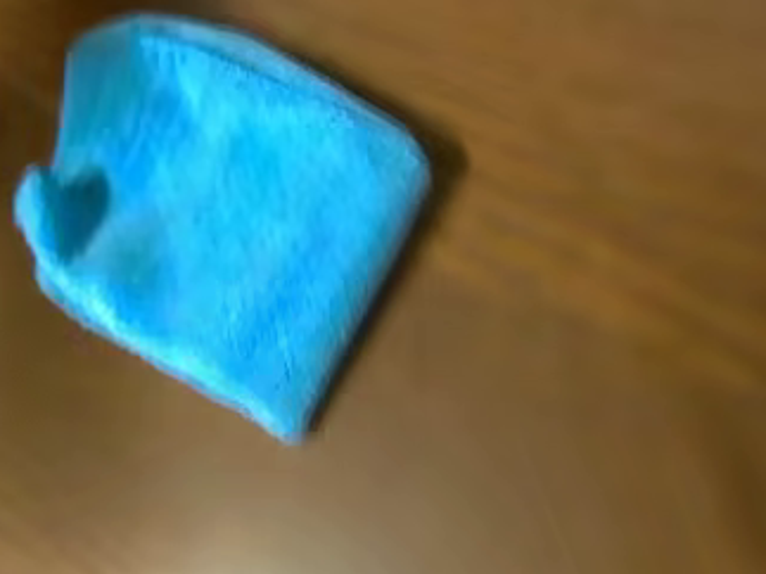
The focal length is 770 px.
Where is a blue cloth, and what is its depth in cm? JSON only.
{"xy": [216, 209], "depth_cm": 31.8}
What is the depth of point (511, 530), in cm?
28.1
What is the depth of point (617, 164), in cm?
30.3
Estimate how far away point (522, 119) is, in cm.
31.8
